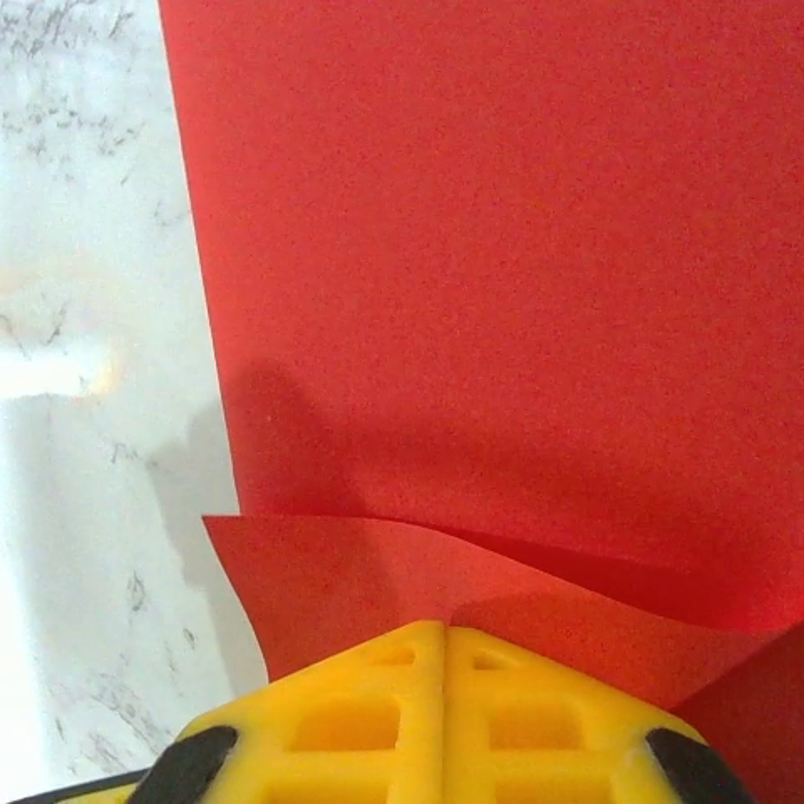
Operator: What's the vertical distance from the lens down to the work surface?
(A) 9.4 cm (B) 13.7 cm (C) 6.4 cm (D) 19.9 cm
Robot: C
